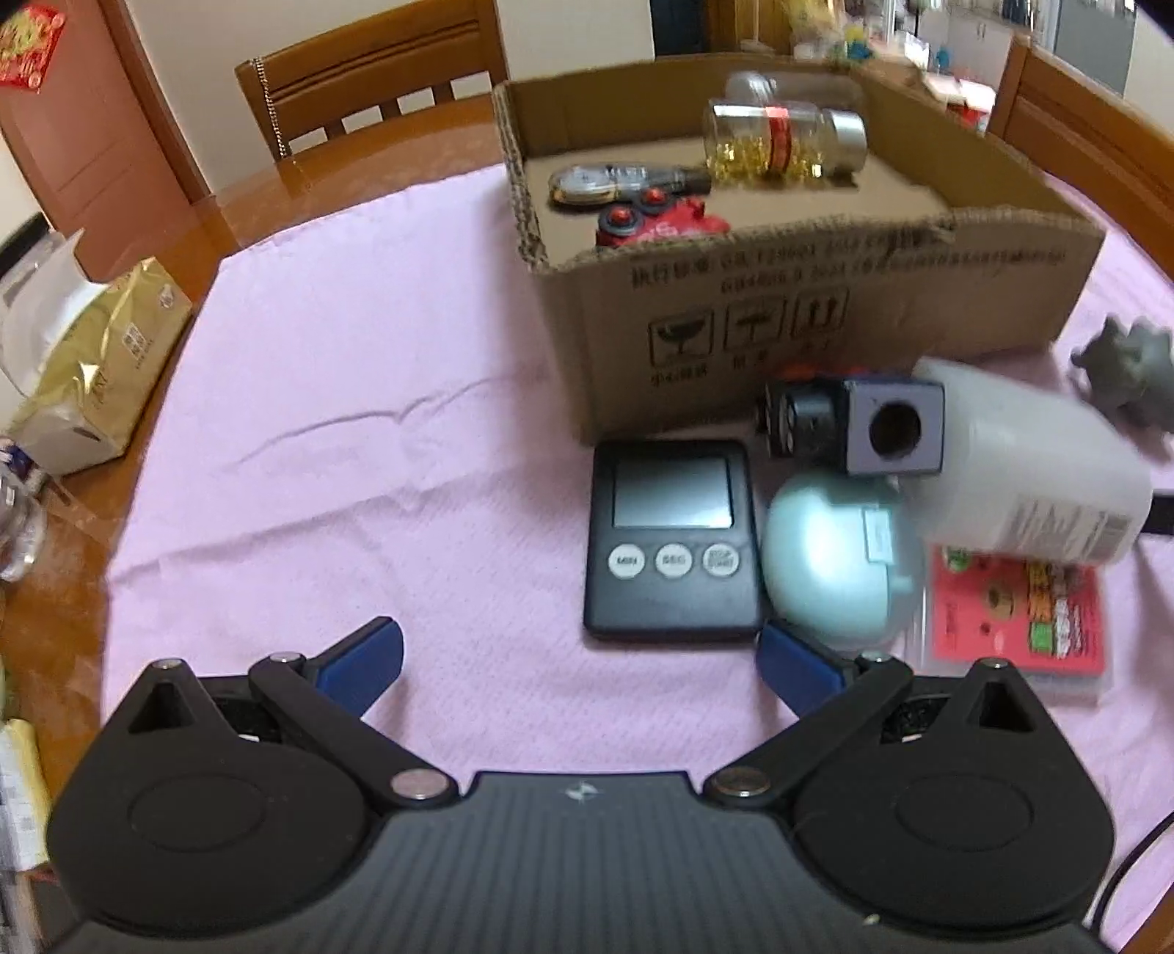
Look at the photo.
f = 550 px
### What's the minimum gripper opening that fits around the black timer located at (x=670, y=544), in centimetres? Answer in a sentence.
The span of the black timer located at (x=670, y=544) from edge to edge is 5.1 centimetres.

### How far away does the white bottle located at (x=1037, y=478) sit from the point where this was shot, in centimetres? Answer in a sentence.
The range from the camera to the white bottle located at (x=1037, y=478) is 11.2 centimetres.

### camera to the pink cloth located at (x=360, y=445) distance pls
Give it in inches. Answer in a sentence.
Looking through the camera, the pink cloth located at (x=360, y=445) is about 8.2 inches away.

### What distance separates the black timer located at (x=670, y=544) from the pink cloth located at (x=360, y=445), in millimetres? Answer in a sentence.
The segment joining the black timer located at (x=670, y=544) and the pink cloth located at (x=360, y=445) has a length of 129 millimetres.

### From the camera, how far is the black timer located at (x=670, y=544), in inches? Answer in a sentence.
The black timer located at (x=670, y=544) is at a depth of 6.3 inches.

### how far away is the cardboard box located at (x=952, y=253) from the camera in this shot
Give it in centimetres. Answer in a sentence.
From where the picture was taken, the cardboard box located at (x=952, y=253) is about 14.0 centimetres away.

